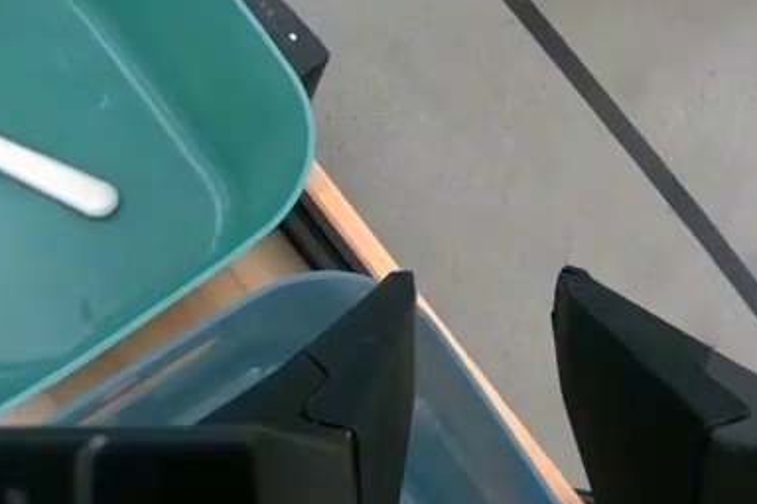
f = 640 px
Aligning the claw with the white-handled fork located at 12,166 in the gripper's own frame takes 21 centimeters left and 4 centimeters down.
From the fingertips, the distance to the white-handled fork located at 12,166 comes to 29 centimeters.
